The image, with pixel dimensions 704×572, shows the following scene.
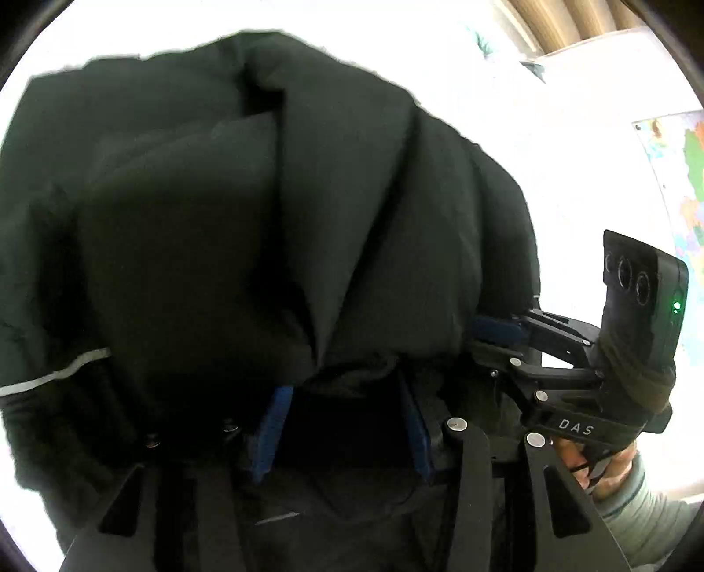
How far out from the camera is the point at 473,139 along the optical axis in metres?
0.37

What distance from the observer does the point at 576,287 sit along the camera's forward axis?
1.629 feet

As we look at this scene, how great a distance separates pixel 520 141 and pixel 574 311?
0.45m

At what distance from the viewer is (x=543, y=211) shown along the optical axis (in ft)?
1.64

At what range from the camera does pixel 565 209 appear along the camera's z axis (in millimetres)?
488

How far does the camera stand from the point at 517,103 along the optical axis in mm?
483

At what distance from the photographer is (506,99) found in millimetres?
489

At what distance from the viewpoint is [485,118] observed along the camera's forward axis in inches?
16.76

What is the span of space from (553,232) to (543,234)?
0.03m

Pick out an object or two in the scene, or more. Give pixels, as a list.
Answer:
- large black fabric garment (264, 220)

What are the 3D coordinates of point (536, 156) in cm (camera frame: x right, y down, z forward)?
(47.7, -36.4, 49.1)

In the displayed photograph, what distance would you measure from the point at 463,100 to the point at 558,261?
421mm

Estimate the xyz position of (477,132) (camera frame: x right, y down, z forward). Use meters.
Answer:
(0.235, -0.305, 0.383)

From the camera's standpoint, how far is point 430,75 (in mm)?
323
